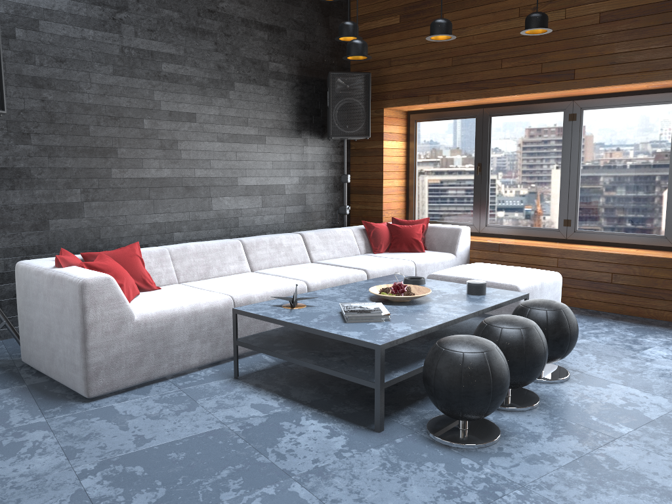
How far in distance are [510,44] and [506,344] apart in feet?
11.9

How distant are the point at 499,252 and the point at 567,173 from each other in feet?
3.35

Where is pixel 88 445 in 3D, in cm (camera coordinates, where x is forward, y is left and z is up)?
(264, 112, -89)

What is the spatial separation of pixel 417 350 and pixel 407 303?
1.27 ft

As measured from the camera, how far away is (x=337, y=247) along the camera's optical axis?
551 cm

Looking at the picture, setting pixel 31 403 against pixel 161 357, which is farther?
pixel 161 357

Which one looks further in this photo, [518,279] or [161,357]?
[518,279]

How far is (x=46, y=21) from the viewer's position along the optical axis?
14.3ft

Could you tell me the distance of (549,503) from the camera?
2.18 metres

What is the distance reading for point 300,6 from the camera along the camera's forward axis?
6.20 meters

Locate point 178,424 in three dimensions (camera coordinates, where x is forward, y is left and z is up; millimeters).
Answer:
(2860, 773, -856)

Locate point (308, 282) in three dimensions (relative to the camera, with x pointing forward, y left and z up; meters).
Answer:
(4.31, 0.21, -0.23)

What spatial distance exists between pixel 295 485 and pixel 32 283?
216cm

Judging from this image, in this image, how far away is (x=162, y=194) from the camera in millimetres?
5192

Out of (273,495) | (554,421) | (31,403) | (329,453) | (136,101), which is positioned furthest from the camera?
(136,101)

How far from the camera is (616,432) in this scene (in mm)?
2771

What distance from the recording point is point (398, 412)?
3004 millimetres

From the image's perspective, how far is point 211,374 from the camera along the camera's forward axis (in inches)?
141

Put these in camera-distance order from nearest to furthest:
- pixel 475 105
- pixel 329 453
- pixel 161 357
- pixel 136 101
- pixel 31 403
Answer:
pixel 329 453, pixel 31 403, pixel 161 357, pixel 136 101, pixel 475 105

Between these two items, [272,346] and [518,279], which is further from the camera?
[518,279]

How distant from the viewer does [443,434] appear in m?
2.71

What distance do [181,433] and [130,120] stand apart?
308 cm

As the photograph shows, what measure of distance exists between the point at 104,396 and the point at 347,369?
54.5 inches
